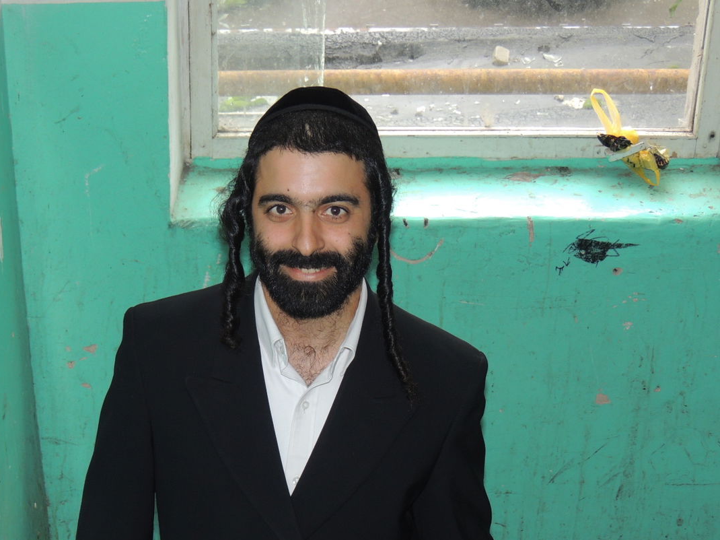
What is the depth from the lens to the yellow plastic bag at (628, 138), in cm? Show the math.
Opposite edges: (590, 94), (666, 167)
True size across the line of sight ≈ 21.2 cm
Apparent size = √((666 - 590)² + (167 - 94)²) = 105 px
Focal length ≈ 1630 px
Distance = focal length × true size / apparent size = 1630 × 21.2 / 105 = 329.1 cm
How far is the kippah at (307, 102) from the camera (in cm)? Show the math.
Opposite edges: (253, 128), (377, 132)
True size across the line of sight ≈ 15.3 cm
Apparent size = √((377 - 253)² + (132 - 128)²) = 124 px
Distance = focal length × true size / apparent size = 1630 × 15.3 / 124 = 201.1 cm
